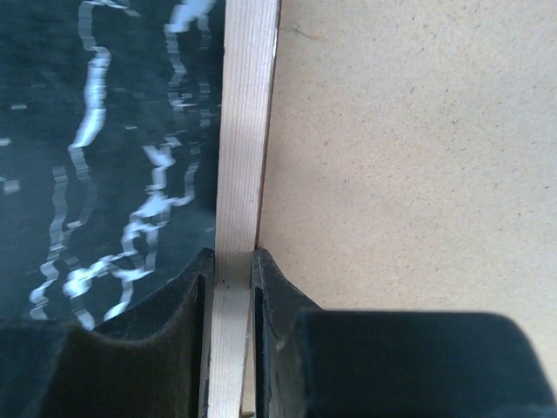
Check whether the distance from the camera to the point at <473, 133> is below 80 mm. True or false?
false

Check whether the distance from the camera to the point at <209, 104> is below 130 mm. True or false?
false

Check whether the distance from the camera to the point at <451, 383> is below 80 mm. True or false?
true

